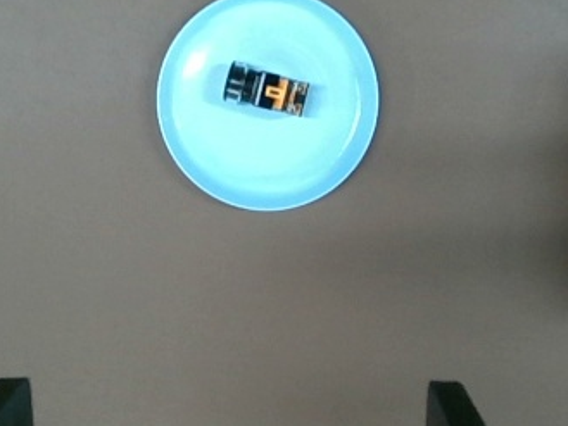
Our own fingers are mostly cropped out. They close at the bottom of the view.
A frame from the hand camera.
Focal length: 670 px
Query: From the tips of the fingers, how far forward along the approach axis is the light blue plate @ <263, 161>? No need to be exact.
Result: 17 inches
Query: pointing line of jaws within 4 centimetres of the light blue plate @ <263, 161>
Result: yes
